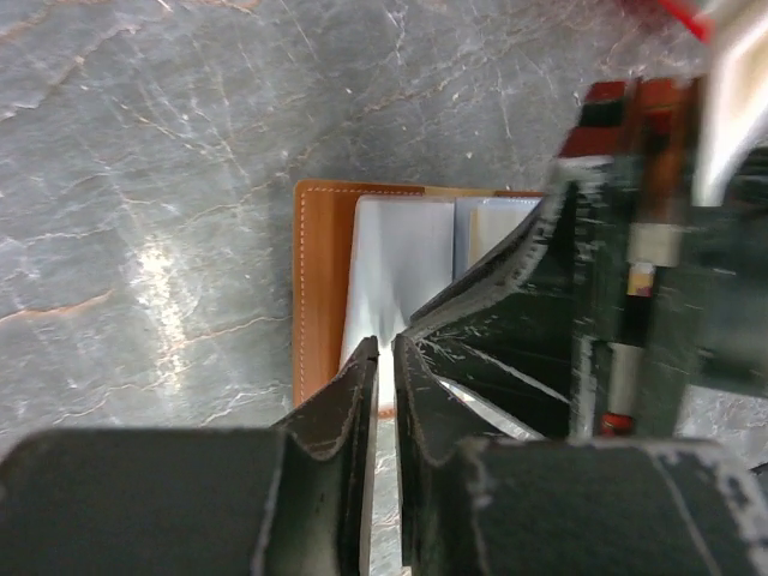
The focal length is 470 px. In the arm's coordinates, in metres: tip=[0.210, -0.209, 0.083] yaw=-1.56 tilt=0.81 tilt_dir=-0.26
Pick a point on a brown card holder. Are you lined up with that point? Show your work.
Brown card holder: pixel (324, 203)
Where the gripper would land if it went straight down: (350, 324)
Error right in the picture ≈ -0.009 m
Error up in the picture ≈ 0.052 m
Picture right, in the arm's axes = (cos(yaw), sin(yaw)) = (cos(-1.56), sin(-1.56)) = (0.011, -1.000)
Picture up, in the arm's axes = (-sin(yaw), cos(yaw)) = (1.000, 0.011)
Move = error right × picture right + error up × picture up = -0.009 × (0.011, -1.000) + 0.052 × (1.000, 0.011) = (0.052, 0.010) m
Target = tip + move = (0.210, -0.209) + (0.052, 0.010) = (0.262, -0.199) m
Length of the move = √(0.052² + 0.010²) = 0.053 m
Lined up (within 0.02 m)? 0.053 ≥ 0.02, so no
